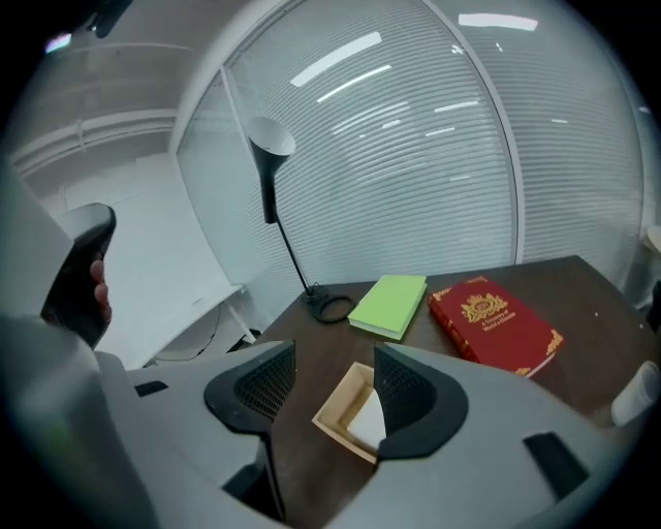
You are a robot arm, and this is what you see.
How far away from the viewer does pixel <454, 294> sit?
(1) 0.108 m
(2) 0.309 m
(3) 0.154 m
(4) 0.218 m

2

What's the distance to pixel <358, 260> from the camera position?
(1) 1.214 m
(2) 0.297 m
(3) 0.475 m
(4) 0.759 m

4

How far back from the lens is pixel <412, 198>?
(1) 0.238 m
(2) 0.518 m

2

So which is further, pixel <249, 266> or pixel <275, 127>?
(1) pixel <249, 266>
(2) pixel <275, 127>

1

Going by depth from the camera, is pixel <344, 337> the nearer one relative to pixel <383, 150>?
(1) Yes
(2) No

1

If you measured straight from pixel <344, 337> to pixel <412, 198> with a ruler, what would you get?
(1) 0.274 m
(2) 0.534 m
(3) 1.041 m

2

